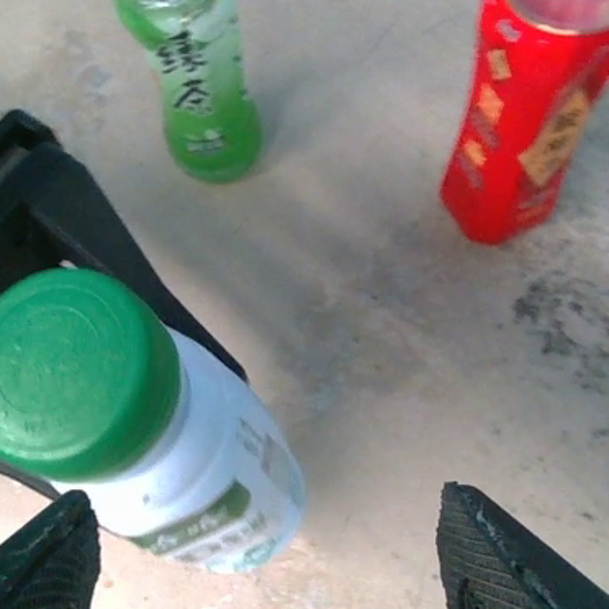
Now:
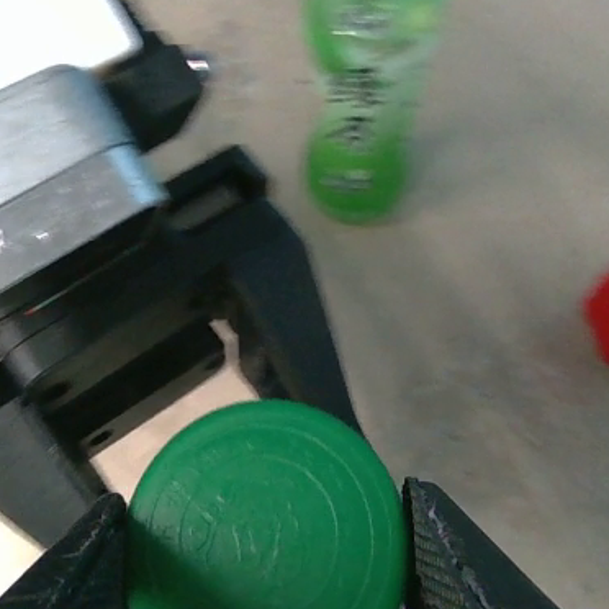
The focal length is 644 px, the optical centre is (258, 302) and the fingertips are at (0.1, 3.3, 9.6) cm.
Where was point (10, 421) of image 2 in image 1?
out of view
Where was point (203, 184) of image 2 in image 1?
out of view
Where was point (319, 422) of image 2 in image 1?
[72, 275]
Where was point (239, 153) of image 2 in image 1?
[21, 113]
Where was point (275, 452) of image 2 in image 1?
[45, 305]
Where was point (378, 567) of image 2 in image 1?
[128, 343]
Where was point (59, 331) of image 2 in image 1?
out of view
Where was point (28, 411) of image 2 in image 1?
out of view
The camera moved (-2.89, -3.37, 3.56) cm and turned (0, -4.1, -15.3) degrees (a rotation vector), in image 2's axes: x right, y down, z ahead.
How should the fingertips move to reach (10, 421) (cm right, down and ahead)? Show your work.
In image 1: out of view, so can't triangulate
Depth by eye ~ 12.9 cm
Right of the camera = (x - centre x) * depth / focal length = (10 - 258) * 12.9 / 644 = -5.0 cm
Down from the camera = (y - centre y) * depth / focal length = (421 - 302) * 12.9 / 644 = 2.4 cm
Offset = (right, down, depth) - fingertips = (-5.0, 2.4, 12.9) - (0.1, 3.3, 9.6) = (-5.1, -0.9, 3.3) cm
Between the fingers? no
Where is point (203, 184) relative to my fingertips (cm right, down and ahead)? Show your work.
In image 1: out of view, so can't triangulate
Depth by eye ~ 15.6 cm
Right of the camera = (x - centre x) * depth / focal length = (203 - 258) * 15.6 / 644 = -1.3 cm
Down from the camera = (y - centre y) * depth / focal length = (184 - 302) * 15.6 / 644 = -2.9 cm
Offset = (right, down, depth) - fingertips = (-1.3, -2.9, 15.6) - (0.1, 3.3, 9.6) = (-1.4, -6.2, 6.0) cm
Between the fingers? no
